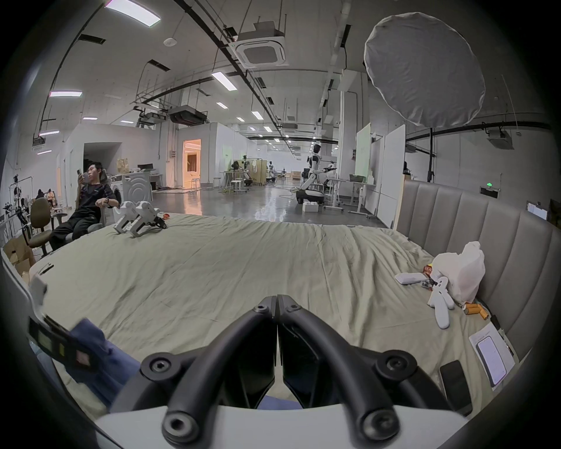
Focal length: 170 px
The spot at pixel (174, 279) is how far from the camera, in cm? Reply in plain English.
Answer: The spot at pixel (174, 279) is at a depth of 41.5 centimetres.
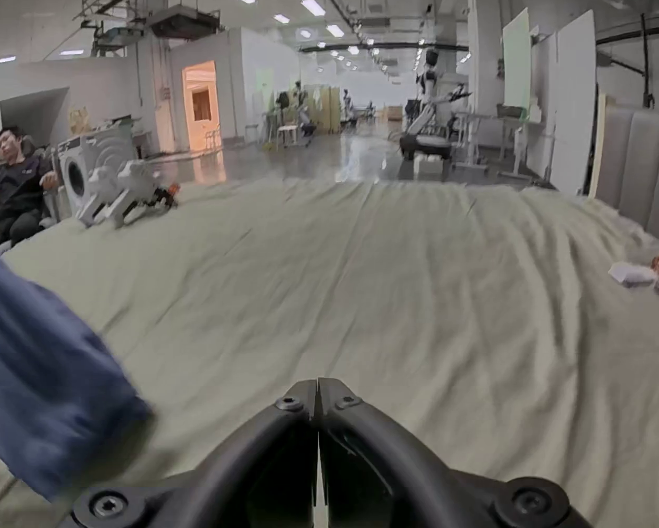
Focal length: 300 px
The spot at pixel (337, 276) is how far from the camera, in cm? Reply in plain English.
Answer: The spot at pixel (337, 276) is at a depth of 45.2 centimetres.
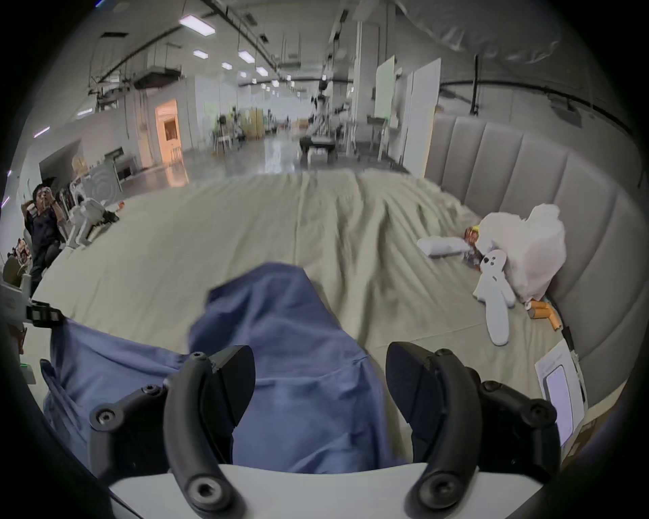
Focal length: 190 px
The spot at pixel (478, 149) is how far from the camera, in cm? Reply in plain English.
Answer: The spot at pixel (478, 149) is at a depth of 43.2 centimetres.
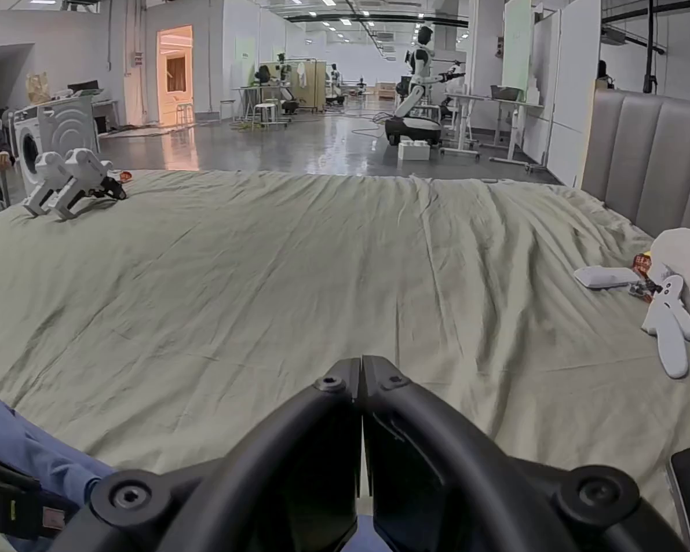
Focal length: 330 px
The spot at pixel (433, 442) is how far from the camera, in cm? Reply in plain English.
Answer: The spot at pixel (433, 442) is at a depth of 6.8 centimetres.
